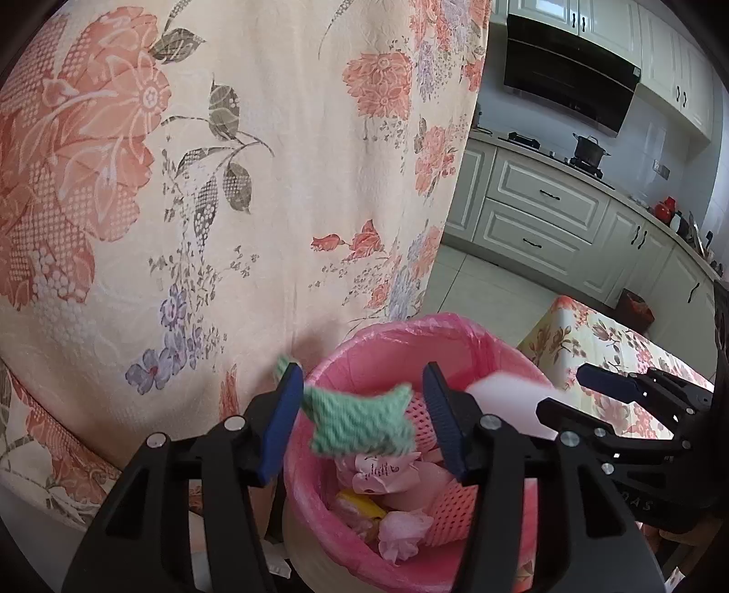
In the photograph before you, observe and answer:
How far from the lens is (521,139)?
4.251 ft

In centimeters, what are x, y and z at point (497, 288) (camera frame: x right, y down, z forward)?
(78.0, -6.7, 149.9)

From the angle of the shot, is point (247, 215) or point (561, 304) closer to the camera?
point (247, 215)

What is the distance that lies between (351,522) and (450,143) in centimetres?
58.1

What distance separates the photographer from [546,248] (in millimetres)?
1418

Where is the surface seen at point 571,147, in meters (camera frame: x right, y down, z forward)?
(1.451, -1.061, 1.328)

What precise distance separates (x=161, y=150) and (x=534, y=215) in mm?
1734

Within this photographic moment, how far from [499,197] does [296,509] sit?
170.3 centimetres

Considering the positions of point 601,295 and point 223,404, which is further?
point 601,295

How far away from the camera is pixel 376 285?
0.334 meters

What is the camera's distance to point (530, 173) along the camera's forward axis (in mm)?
1246

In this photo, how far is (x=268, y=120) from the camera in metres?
0.129

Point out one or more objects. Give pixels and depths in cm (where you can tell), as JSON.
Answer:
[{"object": "hanging floral cloth", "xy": [227, 182], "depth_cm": 12.7}, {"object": "green knitted cloth", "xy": [359, 419]}, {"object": "dark pot", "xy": [587, 148]}]

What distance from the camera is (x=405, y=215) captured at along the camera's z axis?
35.9cm

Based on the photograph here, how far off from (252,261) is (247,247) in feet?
0.040

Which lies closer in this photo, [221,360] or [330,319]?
[221,360]

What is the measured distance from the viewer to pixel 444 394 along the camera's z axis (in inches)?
3.72

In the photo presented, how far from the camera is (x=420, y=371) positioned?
29.2 centimetres
